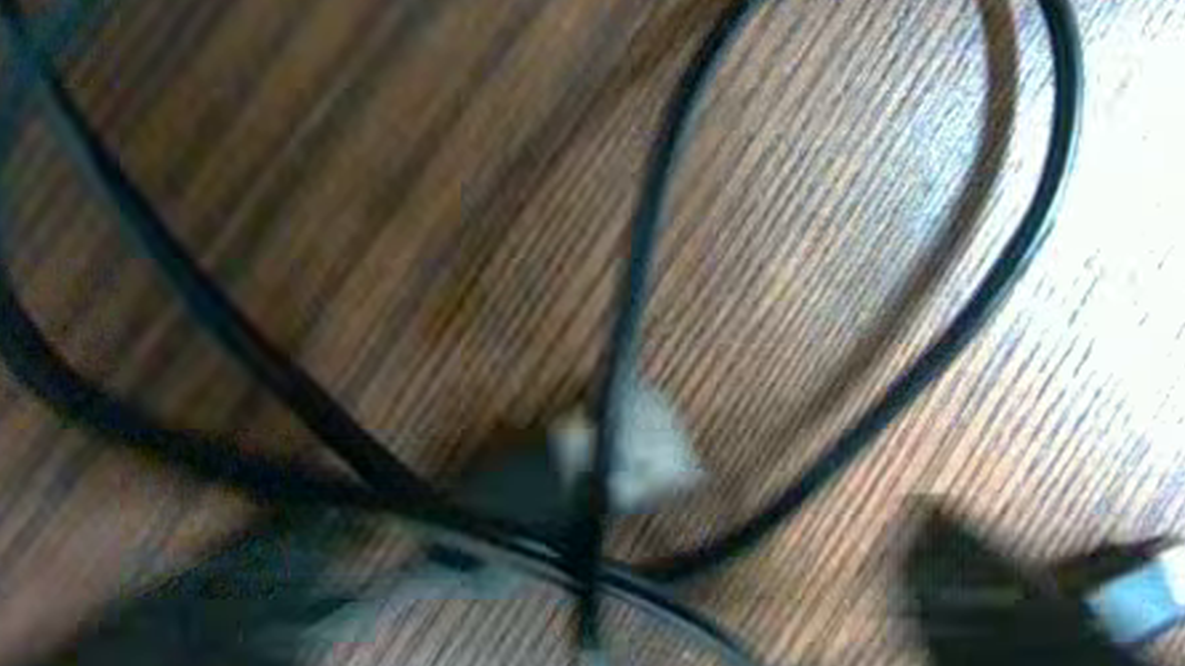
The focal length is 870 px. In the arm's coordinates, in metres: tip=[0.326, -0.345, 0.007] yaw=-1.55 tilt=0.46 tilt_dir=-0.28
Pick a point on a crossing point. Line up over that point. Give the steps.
Crossing point: at (592, 563)
Spot straight below the gripper: (608, 493)
Error right in the image ≈ -0.002 m
Error up in the image ≈ -0.009 m
Image right, in the arm's axes = (cos(yaw), sin(yaw)) = (cos(-1.55), sin(-1.55)) = (0.021, -1.000)
Image up, in the arm's axes = (-sin(yaw), cos(yaw)) = (1.000, 0.021)
Move = error right × image right + error up × image up = -0.002 × (0.021, -1.000) + (-0.009) × (1.000, 0.021) = (-0.009, 0.002) m
New position = tip + move = (0.326, -0.345) + (-0.009, 0.002) = (0.317, -0.343) m
Distance to move = √((-0.009)² + 0.002²) = 0.009 m
Lined up before the move (within 0.02 m)? 0.009 < 0.02, so yes
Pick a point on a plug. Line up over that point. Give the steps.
Plug: at (1151, 587)
Spot straight below the gripper: (608, 493)
Error right in the image ≈ 0.079 m
Error up in the image ≈ -0.017 m
Image right, in the arm's axes = (cos(yaw), sin(yaw)) = (cos(-1.55), sin(-1.55)) = (0.021, -1.000)
Image up, in the arm's axes = (-sin(yaw), cos(yaw)) = (1.000, 0.021)
Move = error right × image right + error up × image up = 0.079 × (0.021, -1.000) + (-0.017) × (1.000, 0.021) = (-0.015, -0.079) m
New position = tip + move = (0.326, -0.345) + (-0.015, -0.079) = (0.311, -0.424) m
Distance to move = √((-0.015)² + (-0.079)²) = 0.080 m
Lined up before the move (within 0.02 m)? 0.080 ≥ 0.02, so no
